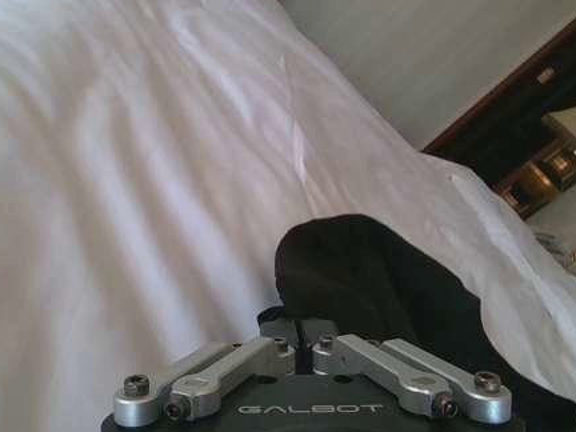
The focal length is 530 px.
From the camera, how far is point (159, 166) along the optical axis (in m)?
0.35

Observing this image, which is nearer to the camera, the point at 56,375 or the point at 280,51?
the point at 56,375

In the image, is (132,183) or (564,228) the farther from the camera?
(564,228)

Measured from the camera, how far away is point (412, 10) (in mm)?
3292

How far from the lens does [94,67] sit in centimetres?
37.4

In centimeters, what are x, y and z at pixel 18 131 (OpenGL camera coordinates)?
(-13.9, 4.4, -26.4)

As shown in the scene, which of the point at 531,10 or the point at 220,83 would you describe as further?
the point at 531,10

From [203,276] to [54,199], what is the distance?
0.307 feet

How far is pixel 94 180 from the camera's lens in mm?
285

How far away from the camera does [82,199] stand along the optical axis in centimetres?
26.8

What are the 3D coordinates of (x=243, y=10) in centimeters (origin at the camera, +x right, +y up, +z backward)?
(-8.2, 37.7, -95.1)

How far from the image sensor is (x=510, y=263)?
3.993 feet

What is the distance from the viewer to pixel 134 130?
35.5 cm

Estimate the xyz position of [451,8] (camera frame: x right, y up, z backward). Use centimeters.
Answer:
(102.1, 130.2, -330.8)

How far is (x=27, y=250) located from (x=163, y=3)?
52.2cm

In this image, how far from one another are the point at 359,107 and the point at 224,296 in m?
0.89

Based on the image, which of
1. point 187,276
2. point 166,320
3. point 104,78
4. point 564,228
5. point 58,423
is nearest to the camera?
point 58,423

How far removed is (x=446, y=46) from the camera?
3430 mm

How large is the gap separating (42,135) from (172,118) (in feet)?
0.49

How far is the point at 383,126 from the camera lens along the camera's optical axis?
4.265 feet

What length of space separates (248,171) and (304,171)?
10.8 cm

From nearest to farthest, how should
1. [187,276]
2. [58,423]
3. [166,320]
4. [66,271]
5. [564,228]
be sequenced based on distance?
[58,423] < [66,271] < [166,320] < [187,276] < [564,228]

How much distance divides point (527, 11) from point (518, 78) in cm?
41.2
